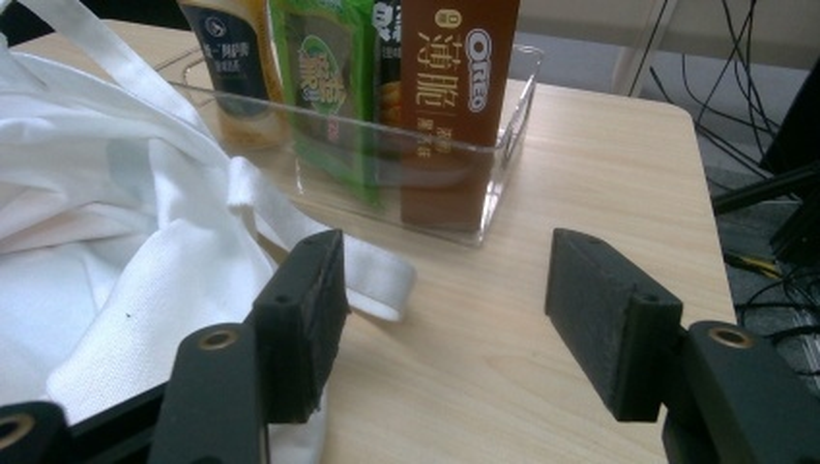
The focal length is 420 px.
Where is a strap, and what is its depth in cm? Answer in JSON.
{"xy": [140, 78], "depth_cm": 28.0}
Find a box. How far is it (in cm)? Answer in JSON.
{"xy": [308, 184], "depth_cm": 31.7}
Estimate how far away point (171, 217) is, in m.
0.181
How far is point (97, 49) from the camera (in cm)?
27.7
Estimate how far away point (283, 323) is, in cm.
6.8
